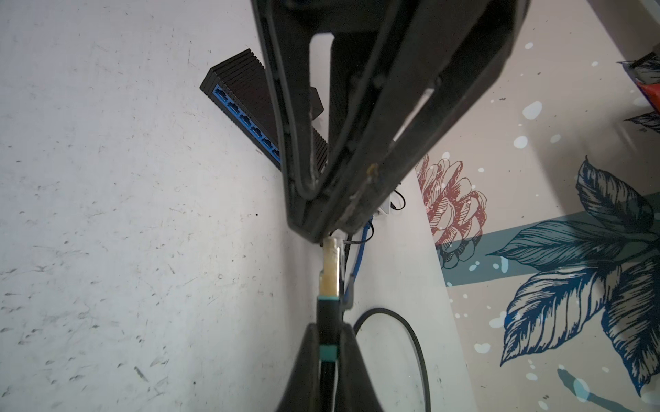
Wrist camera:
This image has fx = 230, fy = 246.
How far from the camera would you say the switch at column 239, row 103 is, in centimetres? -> 22.2 cm
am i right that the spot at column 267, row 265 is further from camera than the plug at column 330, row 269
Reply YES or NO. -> YES
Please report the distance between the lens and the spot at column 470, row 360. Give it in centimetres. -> 46.7 cm
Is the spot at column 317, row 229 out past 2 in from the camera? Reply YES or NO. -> YES
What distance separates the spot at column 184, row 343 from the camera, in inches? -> 6.1 in
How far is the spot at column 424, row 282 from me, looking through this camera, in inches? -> 16.5 in
